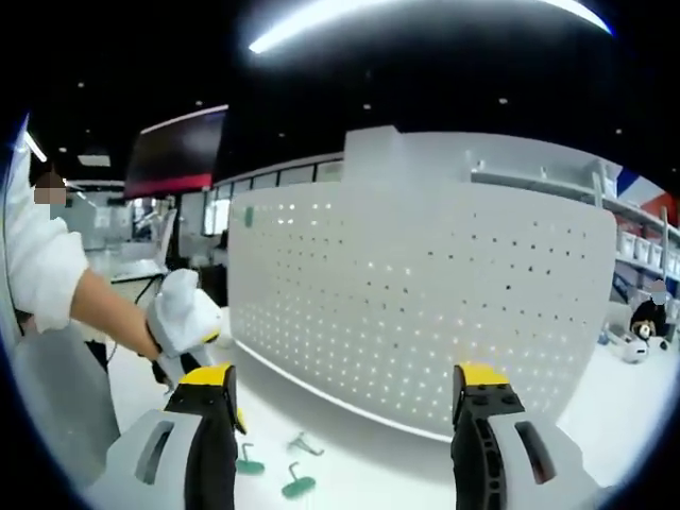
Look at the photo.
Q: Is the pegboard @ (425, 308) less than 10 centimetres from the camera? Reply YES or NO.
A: NO.
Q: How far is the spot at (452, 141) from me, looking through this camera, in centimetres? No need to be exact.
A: About 230 centimetres.
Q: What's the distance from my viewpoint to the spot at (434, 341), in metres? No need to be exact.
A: About 0.26 metres.
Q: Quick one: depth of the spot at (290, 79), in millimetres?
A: About 1882 millimetres.
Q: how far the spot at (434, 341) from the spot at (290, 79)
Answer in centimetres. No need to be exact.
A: About 282 centimetres.
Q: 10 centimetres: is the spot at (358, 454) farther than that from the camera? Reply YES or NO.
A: YES.
